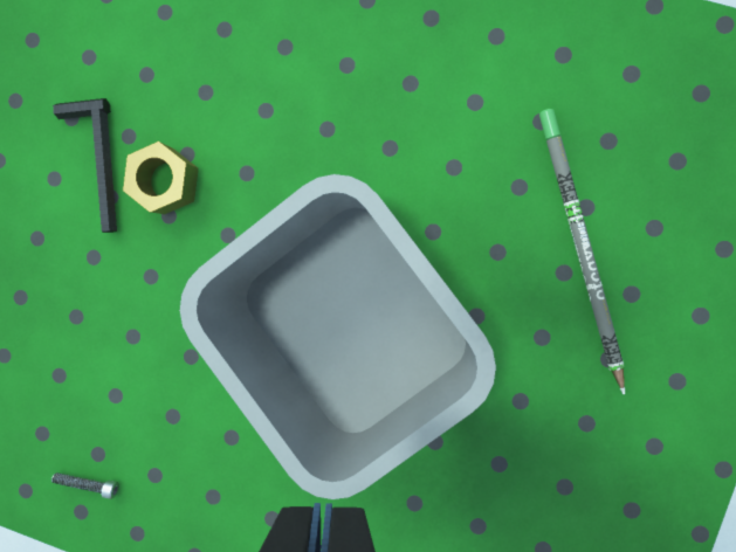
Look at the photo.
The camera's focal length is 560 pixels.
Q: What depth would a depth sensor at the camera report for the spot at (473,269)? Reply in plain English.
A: 0.296m or so.
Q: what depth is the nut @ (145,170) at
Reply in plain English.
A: Estimated at 0.303m.
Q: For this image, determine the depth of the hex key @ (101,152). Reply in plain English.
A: 0.307m.
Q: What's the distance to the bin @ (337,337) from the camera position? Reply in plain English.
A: About 0.301m.
